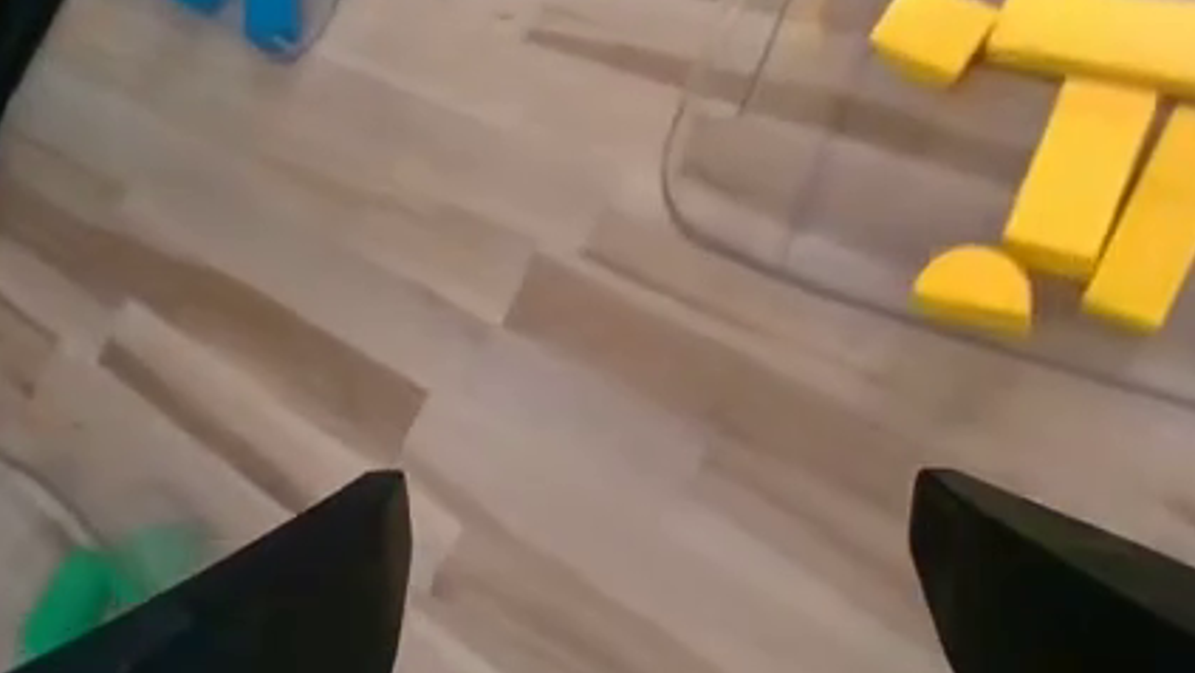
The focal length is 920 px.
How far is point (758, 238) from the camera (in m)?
0.389
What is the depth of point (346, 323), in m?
0.474
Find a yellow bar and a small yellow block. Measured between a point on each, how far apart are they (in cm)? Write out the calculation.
Yellow bar: at (1185, 46), depth: about 31.8 cm
Small yellow block: at (936, 24), depth: about 35.4 cm
Gap across the image: about 7.6 cm
Depth gap = 35.4 - 31.8 = 3.6 cm
Straight-line distance = sqrt(gap across the image^2 + depth gap^2) = sqrt(7.6^2 + 3.6^2) = 8.4 cm
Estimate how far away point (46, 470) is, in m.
0.548
